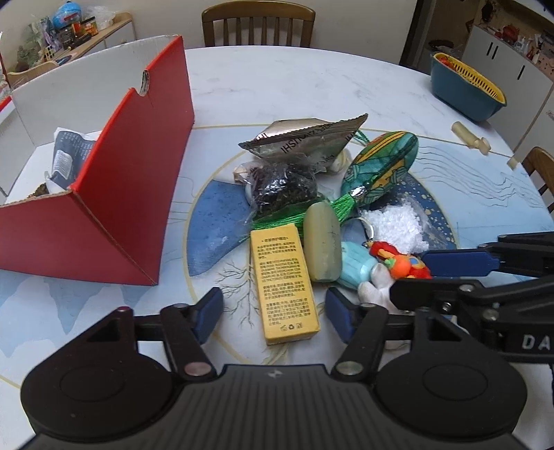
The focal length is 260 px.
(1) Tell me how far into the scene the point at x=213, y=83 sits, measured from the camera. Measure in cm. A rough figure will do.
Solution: That's 33 centimetres.
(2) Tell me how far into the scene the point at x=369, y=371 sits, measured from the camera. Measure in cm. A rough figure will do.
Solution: That's 6 centimetres.
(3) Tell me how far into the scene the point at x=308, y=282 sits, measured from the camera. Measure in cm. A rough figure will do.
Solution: That's 15 centimetres.
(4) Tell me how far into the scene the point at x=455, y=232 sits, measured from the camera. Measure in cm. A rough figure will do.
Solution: That's 22 centimetres.
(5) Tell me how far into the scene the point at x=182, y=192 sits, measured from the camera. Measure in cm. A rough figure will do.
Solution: That's 22 centimetres.
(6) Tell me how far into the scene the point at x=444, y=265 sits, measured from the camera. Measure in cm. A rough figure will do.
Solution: That's 15 centimetres.
